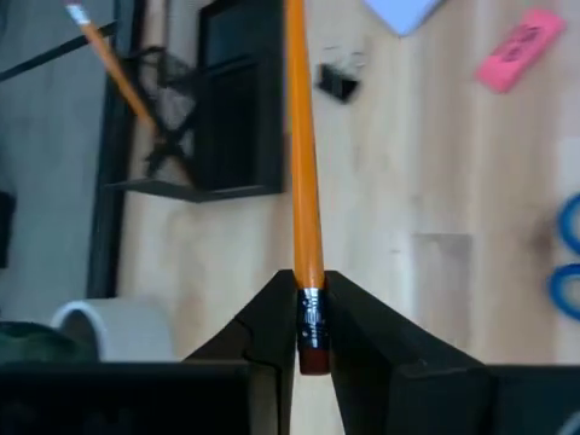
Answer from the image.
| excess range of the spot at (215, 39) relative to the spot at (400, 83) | 4.0 inches |
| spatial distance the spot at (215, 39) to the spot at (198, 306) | 10.5 inches |
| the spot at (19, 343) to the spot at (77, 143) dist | 83.3 inches |
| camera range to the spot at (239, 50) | 14.8 inches |
